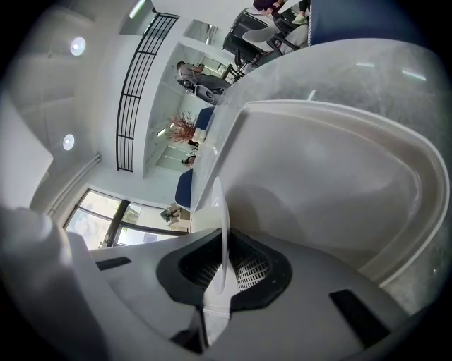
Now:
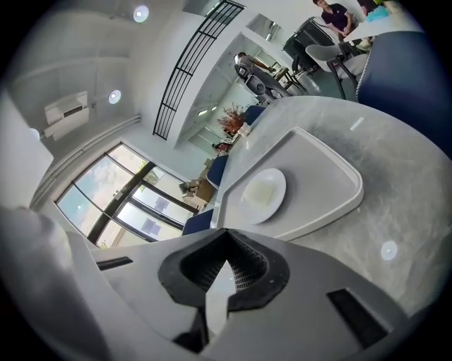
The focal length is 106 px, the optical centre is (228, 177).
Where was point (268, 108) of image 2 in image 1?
[218, 105]
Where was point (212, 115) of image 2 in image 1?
[172, 132]
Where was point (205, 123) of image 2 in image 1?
[168, 142]
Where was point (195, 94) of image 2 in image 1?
[148, 115]
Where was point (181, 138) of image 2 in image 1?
[147, 165]
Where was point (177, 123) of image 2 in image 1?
[138, 151]
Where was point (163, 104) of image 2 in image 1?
[119, 136]
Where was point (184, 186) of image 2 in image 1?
[166, 213]
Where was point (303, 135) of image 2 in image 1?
[258, 109]
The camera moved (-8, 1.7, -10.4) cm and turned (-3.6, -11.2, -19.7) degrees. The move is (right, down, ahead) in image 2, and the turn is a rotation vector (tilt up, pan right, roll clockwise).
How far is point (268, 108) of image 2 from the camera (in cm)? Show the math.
Match in image 1: (218, 105)
Lens distortion: too large to triangulate
Estimated depth ≈ 72.6 cm
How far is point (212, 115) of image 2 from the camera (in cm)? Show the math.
Match in image 1: (172, 132)
Lens distortion: too large to triangulate
Estimated depth ≈ 583.1 cm
